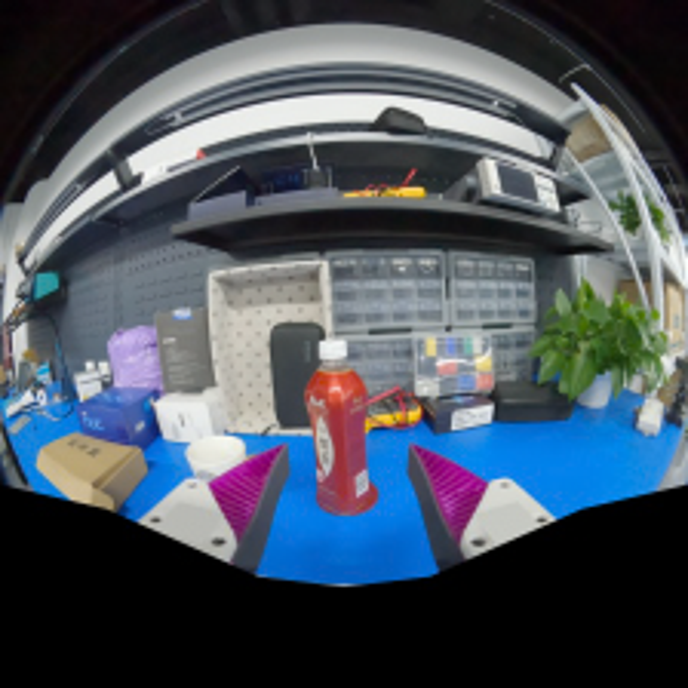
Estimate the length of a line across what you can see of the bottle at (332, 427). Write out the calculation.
True span ≈ 5.8 cm
Edge pixels: (311, 430), (363, 425)
Span in pixels = √((363 - 311)² + (430 - 425)²) = 52 px
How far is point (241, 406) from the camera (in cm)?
60.8
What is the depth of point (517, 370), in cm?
62.9
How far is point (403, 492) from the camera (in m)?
0.336
